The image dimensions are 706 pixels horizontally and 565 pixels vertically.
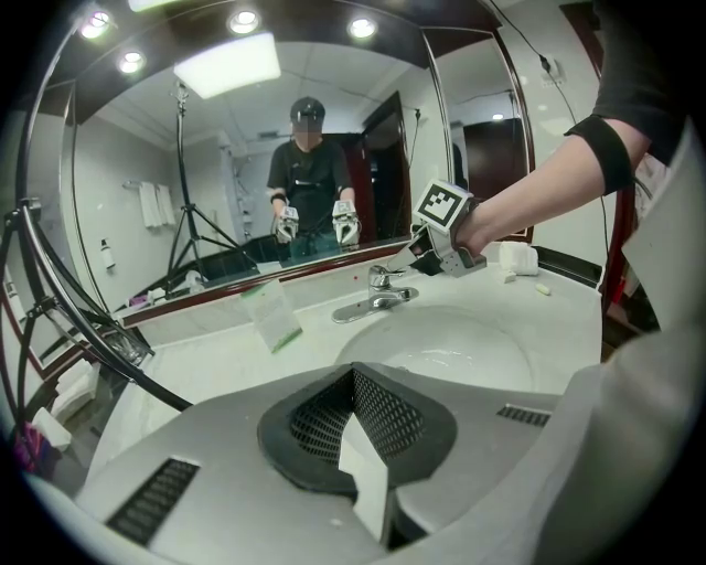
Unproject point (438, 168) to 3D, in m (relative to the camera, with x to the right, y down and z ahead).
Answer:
(0.549, -0.677, 0.833)

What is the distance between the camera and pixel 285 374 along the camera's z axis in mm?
279

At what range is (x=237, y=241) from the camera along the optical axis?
1.536 meters

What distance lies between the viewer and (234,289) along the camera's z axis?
15.40 inches

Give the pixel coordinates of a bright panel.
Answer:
(227,64)

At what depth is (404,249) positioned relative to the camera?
287 millimetres

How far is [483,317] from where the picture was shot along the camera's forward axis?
35.4 centimetres

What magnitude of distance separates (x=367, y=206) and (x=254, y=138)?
1516 millimetres

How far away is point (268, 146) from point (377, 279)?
7.317 ft

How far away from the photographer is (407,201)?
1188 millimetres

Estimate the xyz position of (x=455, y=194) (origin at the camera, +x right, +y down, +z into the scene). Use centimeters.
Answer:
(15.6, -12.3, 20.4)

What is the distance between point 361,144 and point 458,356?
2.036 metres

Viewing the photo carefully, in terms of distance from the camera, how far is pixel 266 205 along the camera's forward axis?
1.974 m

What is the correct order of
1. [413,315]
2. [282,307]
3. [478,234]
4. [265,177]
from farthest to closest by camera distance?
[265,177]
[413,315]
[282,307]
[478,234]

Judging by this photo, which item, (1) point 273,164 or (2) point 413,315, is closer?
(2) point 413,315

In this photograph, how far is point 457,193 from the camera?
0.662ft

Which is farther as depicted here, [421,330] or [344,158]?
[344,158]

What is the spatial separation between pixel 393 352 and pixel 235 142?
2220 mm
